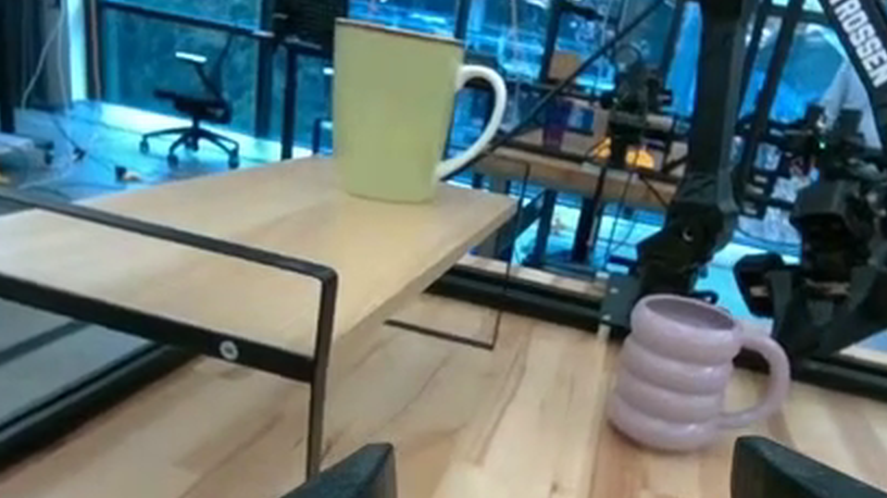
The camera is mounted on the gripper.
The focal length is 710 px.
Left or right: which way does the cream mug at (405, 70) travel to reach the lavender mug at (685, 342) in this shot?
Right

In the image, should the lavender mug at (685, 342) move up or down to reach the cream mug at (405, 70)?
Up

